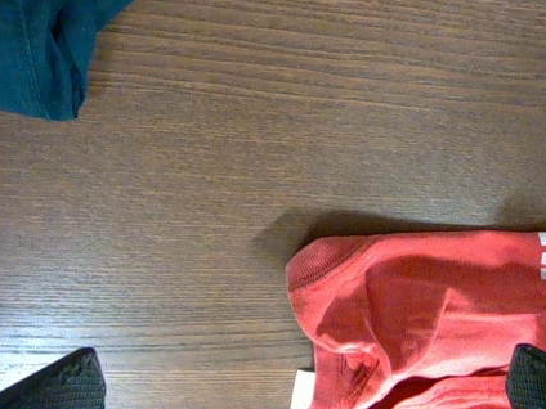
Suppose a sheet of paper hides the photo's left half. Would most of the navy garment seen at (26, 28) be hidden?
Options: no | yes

yes

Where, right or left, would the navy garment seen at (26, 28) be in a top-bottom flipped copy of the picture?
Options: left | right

left

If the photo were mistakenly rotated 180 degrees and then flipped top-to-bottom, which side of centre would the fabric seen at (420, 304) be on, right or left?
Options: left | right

left

